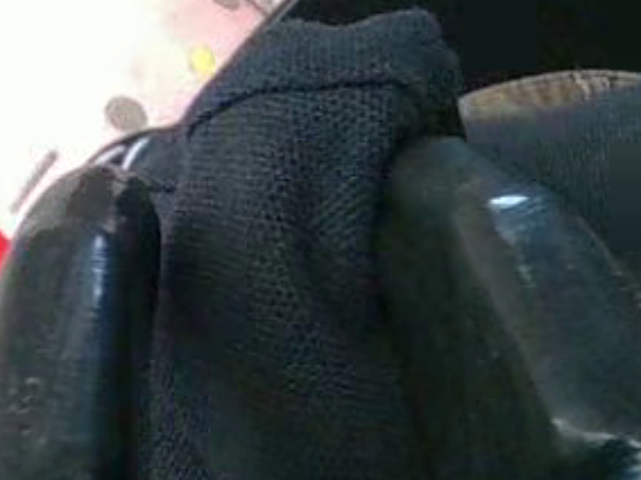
Q: From this vantage point, how far off is point (553,57) (mm)? Format: JSON
A: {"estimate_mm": 341}
Q: Range to point (166,279) (mm)? Format: JSON
A: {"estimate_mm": 93}
Q: Estimate depth: point (399,60). I need it in mm. Format: JSON
A: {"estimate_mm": 102}
